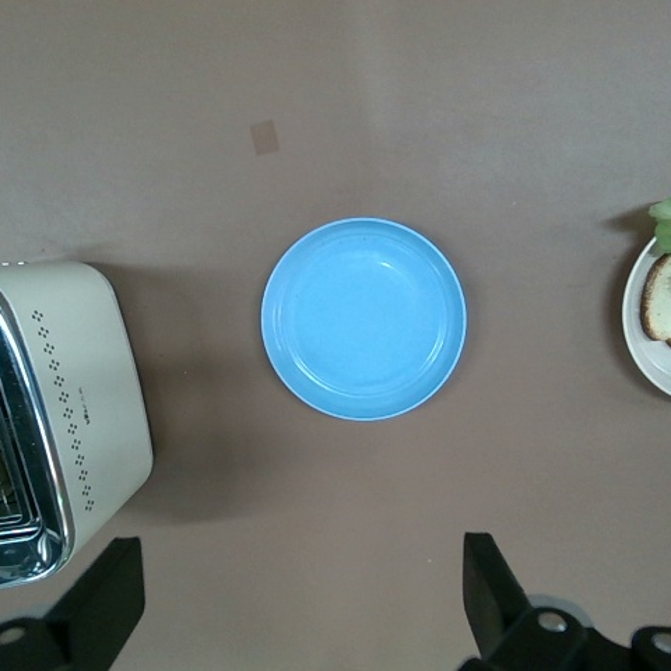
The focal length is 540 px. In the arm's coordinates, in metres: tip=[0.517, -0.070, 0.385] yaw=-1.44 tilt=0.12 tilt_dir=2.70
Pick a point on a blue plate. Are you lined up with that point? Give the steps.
Blue plate: pixel (362, 301)
Going straight down, the gripper lands at: (356, 330)
Offset right in the picture ≈ 0.007 m
Offset up in the picture ≈ 0.028 m
Picture right, in the arm's axes = (cos(yaw), sin(yaw)) = (cos(-1.44), sin(-1.44)) = (0.130, -0.991)
Picture up, in the arm's axes = (-sin(yaw), cos(yaw)) = (0.991, 0.130)
Move = offset right × picture right + offset up × picture up = 0.007 × (0.130, -0.991) + 0.028 × (0.991, 0.130) = (0.029, -0.003) m
New position = tip + move = (0.517, -0.070) + (0.029, -0.003) = (0.546, -0.073) m
Distance to move = √(0.029² + (-0.003)²) = 0.029 m
Lined up (within 0.02 m)? 0.029 ≥ 0.02, so no
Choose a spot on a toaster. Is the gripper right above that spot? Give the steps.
Toaster: pixel (16, 350)
Going straight down, the gripper lands at: (356, 330)
Offset right in the picture ≈ -0.238 m
Offset up in the picture ≈ 0.017 m (measured parallel to the ground, though from here the point appears below the landing spot)
Picture right, in the arm's axes = (cos(yaw), sin(yaw)) = (cos(-1.44), sin(-1.44)) = (0.130, -0.991)
Picture up, in the arm's axes = (-sin(yaw), cos(yaw)) = (0.991, 0.130)
Move = offset right × picture right + offset up × picture up = -0.238 × (0.130, -0.991) + 0.017 × (0.991, 0.130) = (-0.014, 0.238) m
New position = tip + move = (0.517, -0.070) + (-0.014, 0.238) = (0.503, 0.168) m
Distance to move = √((-0.014)² + 0.238²) = 0.238 m
Lined up (within 0.02 m)? 0.238 ≥ 0.02, so no
